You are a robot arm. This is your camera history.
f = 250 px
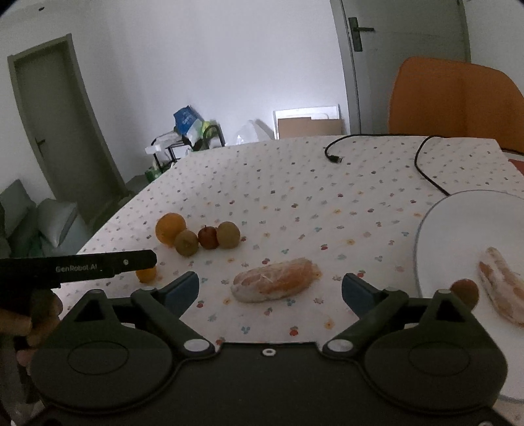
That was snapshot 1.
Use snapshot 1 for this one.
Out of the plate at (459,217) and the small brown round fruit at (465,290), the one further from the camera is the plate.
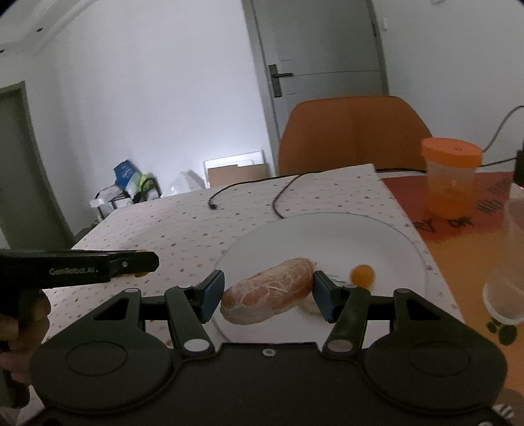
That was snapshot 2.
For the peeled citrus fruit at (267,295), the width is 2.4 centimetres.
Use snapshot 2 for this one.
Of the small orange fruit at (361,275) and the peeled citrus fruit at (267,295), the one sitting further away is the small orange fruit.
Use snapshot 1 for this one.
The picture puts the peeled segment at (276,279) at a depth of 18.3 centimetres.
